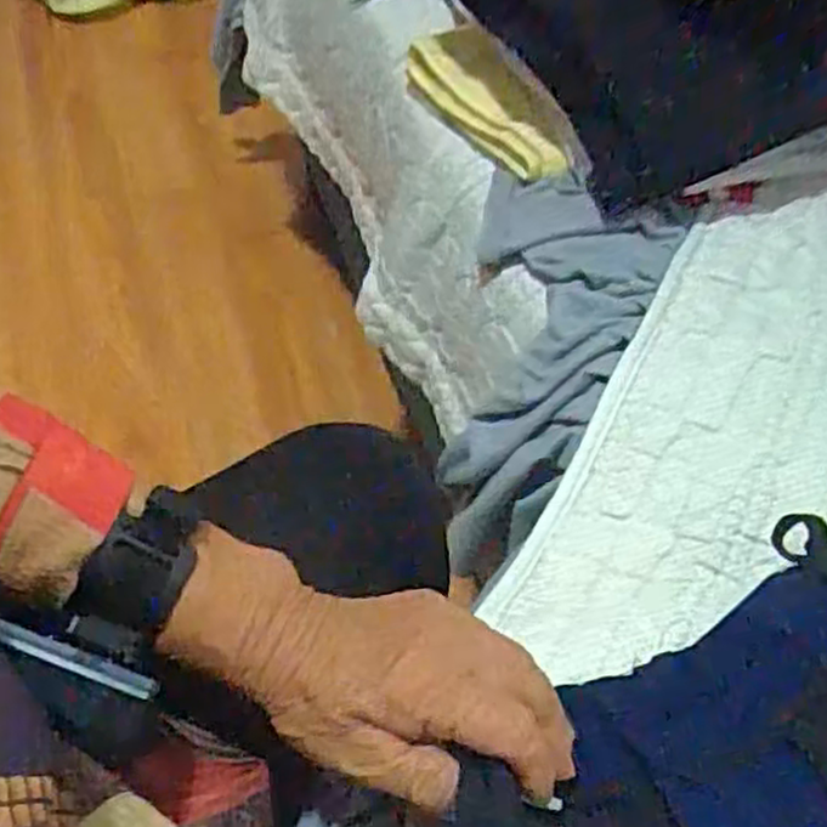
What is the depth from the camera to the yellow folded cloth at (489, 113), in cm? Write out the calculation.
Opposite edges: (423, 38), (568, 172)
Physical size parallel to the image plane ≈ 14.2 cm
Size in the image = √((568 - 423)² + (172 - 38)²) = 197 px
Focal length ≈ 930 px
Depth = focal length · physical size / size in the image = 930 · 14.2 / 197 = 67.0 cm
